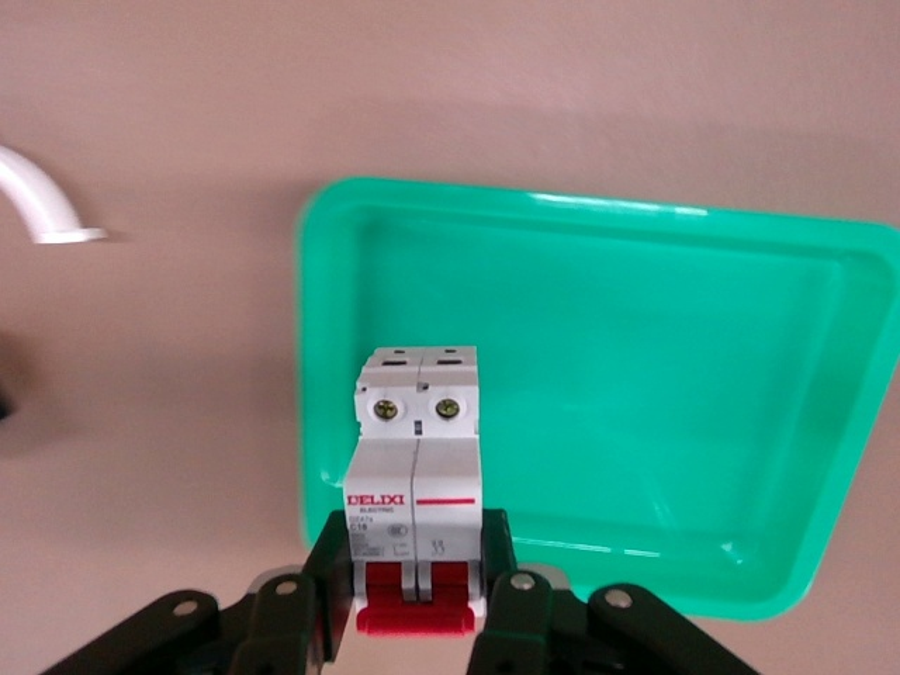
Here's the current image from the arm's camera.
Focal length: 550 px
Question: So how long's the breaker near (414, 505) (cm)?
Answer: 8.4

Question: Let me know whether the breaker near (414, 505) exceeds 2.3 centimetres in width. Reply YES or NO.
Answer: YES

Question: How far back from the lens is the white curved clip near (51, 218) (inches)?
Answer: 12.1

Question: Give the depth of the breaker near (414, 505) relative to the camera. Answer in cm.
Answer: 13.8

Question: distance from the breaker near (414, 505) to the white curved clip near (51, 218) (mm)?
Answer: 297

